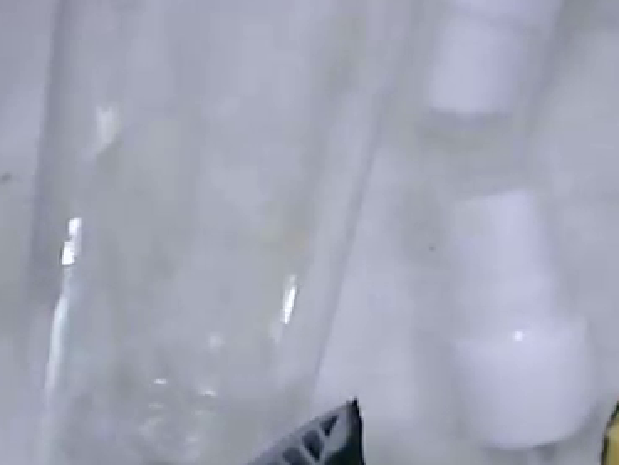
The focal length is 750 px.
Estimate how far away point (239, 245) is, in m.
0.150
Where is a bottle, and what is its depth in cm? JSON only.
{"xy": [227, 39], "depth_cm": 13.8}
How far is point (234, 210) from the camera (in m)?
0.148
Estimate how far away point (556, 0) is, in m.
0.127
